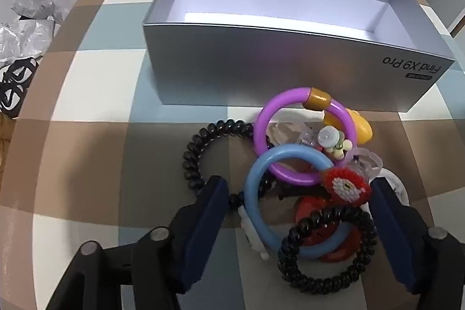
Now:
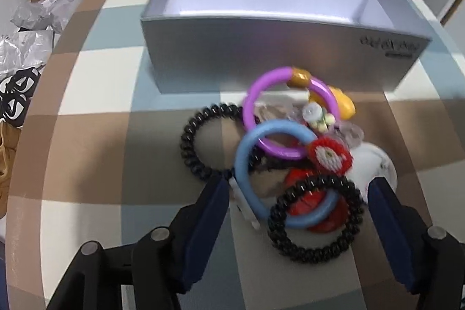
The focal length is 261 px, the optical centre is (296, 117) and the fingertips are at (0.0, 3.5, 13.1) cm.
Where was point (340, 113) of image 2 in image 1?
[358, 138]
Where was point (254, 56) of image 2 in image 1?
[264, 69]
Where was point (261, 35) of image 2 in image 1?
[272, 47]
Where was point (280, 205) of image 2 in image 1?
[292, 238]
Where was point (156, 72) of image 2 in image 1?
[158, 80]
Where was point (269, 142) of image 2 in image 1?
[281, 166]
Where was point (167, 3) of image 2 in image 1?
[173, 4]
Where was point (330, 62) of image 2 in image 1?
[344, 78]
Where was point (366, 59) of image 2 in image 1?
[385, 79]
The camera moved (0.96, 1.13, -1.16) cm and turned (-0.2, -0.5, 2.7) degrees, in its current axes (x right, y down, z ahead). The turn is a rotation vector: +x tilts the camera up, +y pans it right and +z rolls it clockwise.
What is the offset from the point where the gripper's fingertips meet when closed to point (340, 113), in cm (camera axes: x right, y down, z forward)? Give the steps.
Same point in image 1: (358, 138)
Lens distortion: small
Corrected for the turn = (358, 138) rotated by (0.2, 0.5, -2.7) degrees = (361, 134)
Disparity in x = 361 - 340 = 21 px
Pixels from centre = 361 - 296 = 65 px
Depth = (focal length * move right - pixels from centre * move ahead) / disparity = (261 * 0.96 - 65 * (-1.16)) / 21 = (250.56 - (-75.4)) / 21 = 325.96 / 21 = 15.5 cm
Right of the camera = (x - centre x) * depth / focal length = (340 - 296) * 15.5 / 261 = 2.6 cm
Down from the camera = (y - centre y) * depth / focal length = (113 - 117) * 15.5 / 261 = -0.2 cm
From the fingertips = (right, down, depth) - fingertips = (2.6, -0.2, 15.5) - (0.0, 3.5, 13.1) = (2.6, -3.7, 2.4) cm
Is that point where the fingertips would close? no
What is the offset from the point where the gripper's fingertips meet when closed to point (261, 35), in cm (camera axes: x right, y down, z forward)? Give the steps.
Same point in image 1: (272, 47)
Lens distortion: too large to triangulate
Depth: about 13.6 cm
Right of the camera: about -1.9 cm
Down from the camera: about -4.5 cm
From the fingertips = (right, down, depth) - fingertips = (-1.9, -4.5, 13.6) - (0.0, 3.5, 13.1) = (-1.9, -8.0, 0.5) cm
Is that point where the fingertips would close? no
